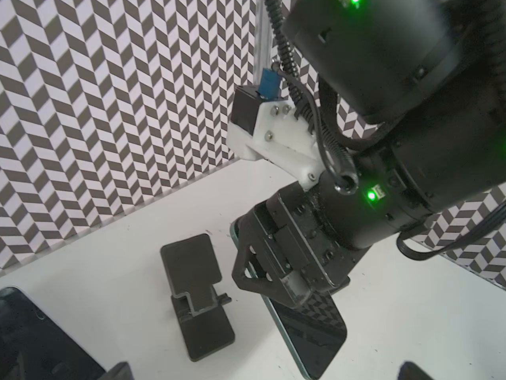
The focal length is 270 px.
**Question:** Align with the phone: left or right? Answer in JSON.
**Answer:** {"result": "right"}

**Question:** With 26 centimetres more along my pointing direction, would I still be short of the phone? Answer in JSON.
**Answer:** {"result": false}

